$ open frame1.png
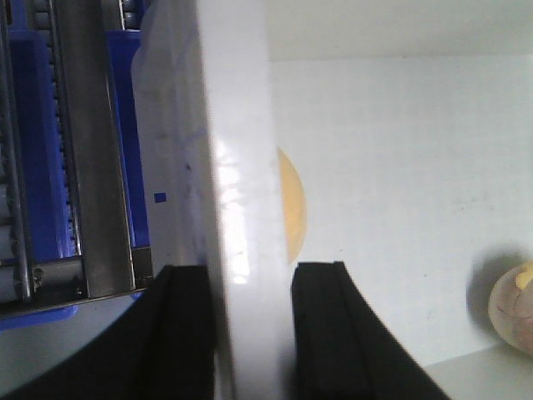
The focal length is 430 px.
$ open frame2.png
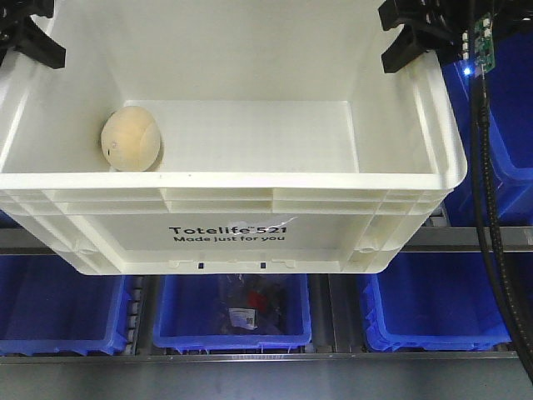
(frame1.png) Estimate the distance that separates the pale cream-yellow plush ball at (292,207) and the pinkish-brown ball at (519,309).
185 mm
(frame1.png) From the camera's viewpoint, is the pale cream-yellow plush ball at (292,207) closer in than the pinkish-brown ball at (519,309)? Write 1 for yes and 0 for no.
1
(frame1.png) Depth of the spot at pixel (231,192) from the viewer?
92 mm
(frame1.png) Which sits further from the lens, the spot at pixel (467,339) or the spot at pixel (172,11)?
The spot at pixel (467,339)
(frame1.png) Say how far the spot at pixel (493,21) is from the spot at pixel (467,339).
242 mm
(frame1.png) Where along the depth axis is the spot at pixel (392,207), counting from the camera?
354 mm
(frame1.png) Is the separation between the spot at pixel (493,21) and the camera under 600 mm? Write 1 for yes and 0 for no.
1
